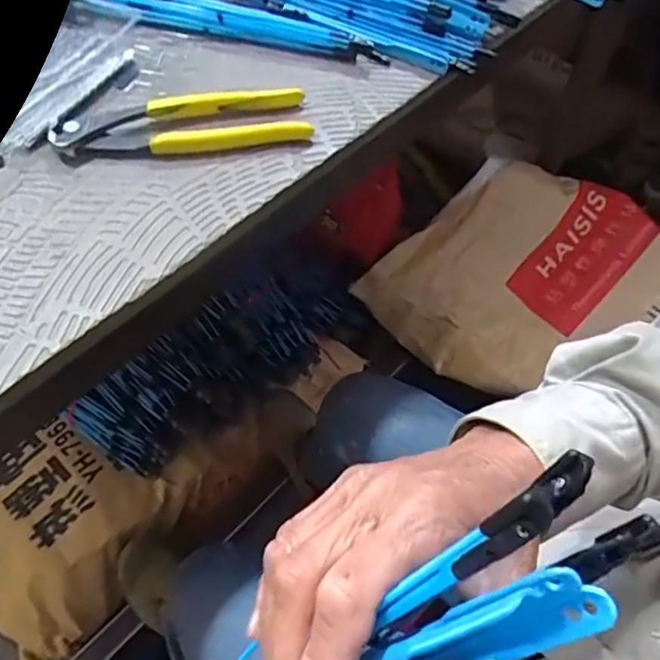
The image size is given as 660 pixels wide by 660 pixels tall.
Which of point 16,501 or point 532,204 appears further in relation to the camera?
point 532,204

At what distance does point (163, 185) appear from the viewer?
14.23 inches

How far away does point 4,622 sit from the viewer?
0.755 m

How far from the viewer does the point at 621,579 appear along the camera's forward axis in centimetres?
35.6

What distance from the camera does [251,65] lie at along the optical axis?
433 millimetres

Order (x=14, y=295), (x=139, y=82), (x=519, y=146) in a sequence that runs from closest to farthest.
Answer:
1. (x=14, y=295)
2. (x=139, y=82)
3. (x=519, y=146)

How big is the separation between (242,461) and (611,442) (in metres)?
0.699

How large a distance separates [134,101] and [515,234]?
0.655 m

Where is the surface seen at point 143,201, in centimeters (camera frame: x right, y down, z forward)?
(-11.6, -8.0, 35.5)

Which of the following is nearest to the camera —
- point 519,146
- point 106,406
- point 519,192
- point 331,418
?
point 331,418

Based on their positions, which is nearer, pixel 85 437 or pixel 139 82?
pixel 139 82

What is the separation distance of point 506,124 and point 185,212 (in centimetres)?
98.6

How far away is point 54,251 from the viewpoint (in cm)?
33.3

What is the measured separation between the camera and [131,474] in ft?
2.690

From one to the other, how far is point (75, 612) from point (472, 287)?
29.15 inches

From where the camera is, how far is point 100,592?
2.575 ft

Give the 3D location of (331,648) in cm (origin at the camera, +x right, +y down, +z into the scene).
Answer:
(0.0, 9.3, 16.6)

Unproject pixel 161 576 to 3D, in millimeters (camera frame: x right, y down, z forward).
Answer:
(-230, 335, 774)

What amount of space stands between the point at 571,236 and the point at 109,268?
2.566ft

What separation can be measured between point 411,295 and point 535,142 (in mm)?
560

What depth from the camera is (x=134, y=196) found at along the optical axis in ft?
1.168

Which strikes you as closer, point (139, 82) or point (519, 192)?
point (139, 82)

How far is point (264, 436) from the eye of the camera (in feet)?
2.920
